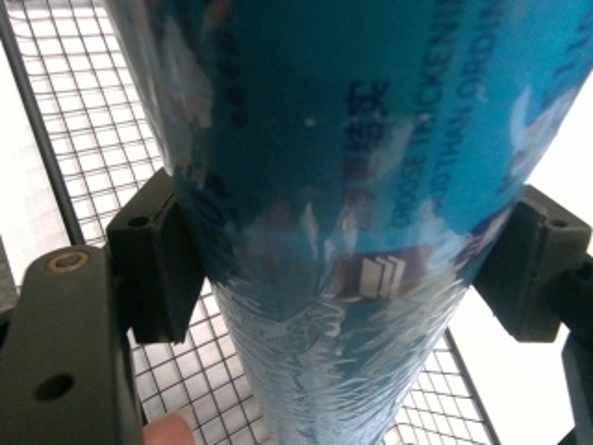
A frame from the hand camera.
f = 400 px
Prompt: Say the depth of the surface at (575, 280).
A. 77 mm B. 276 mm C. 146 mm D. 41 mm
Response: A

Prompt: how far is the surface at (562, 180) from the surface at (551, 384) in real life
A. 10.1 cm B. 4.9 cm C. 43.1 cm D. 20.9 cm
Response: D

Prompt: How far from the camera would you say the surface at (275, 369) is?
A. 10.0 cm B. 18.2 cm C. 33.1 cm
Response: A

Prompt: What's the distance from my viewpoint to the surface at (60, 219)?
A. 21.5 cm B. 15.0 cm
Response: A

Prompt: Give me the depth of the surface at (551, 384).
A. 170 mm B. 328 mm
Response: B

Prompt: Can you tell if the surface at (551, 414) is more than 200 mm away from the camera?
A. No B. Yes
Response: B

